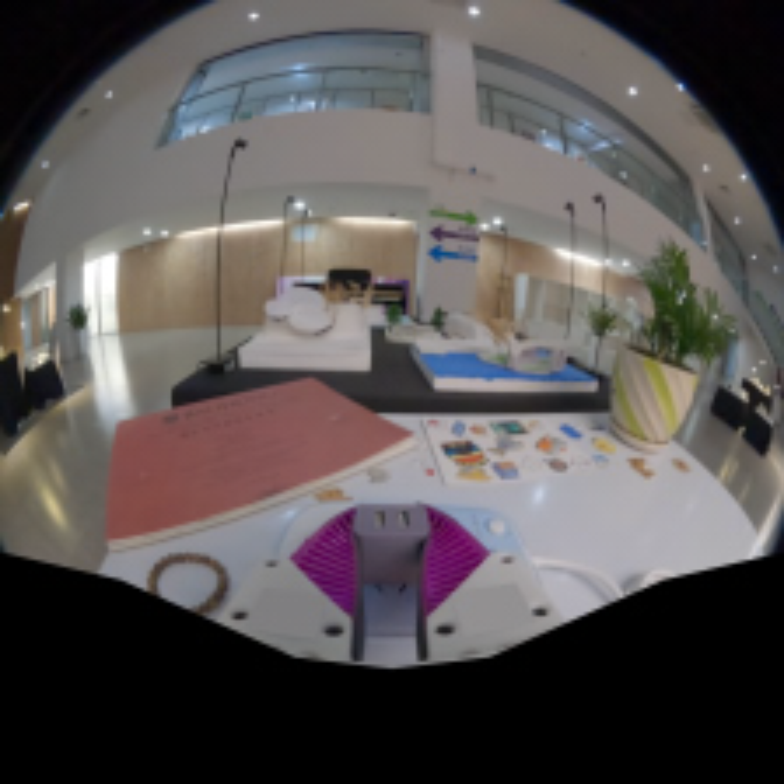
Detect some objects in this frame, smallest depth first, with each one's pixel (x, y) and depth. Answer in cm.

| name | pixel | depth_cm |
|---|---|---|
| brown beaded bracelet | [218, 593] | 15.4 |
| red book | [183, 470] | 27.1 |
| sticker sheet | [467, 449] | 38.2 |
| black microphone stand | [218, 365] | 66.0 |
| black display platform | [393, 383] | 66.4 |
| potted green plant | [393, 316] | 115.4 |
| directional arrow sign | [439, 253] | 311.0 |
| black chair | [344, 278] | 346.0 |

